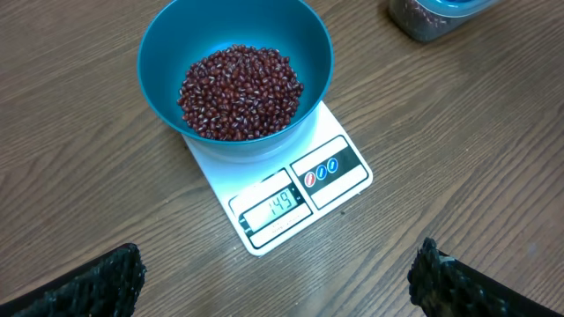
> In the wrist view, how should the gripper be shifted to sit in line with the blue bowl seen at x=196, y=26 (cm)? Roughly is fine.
Left: 9 cm, up: 7 cm.
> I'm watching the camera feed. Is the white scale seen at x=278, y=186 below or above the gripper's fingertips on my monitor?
Above.
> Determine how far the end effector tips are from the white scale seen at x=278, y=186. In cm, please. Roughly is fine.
20 cm.
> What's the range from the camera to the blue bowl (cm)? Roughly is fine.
29 cm.
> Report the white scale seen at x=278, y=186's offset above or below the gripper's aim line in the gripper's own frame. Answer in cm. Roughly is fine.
Down: 8 cm.
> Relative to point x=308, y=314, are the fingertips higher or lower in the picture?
Higher.
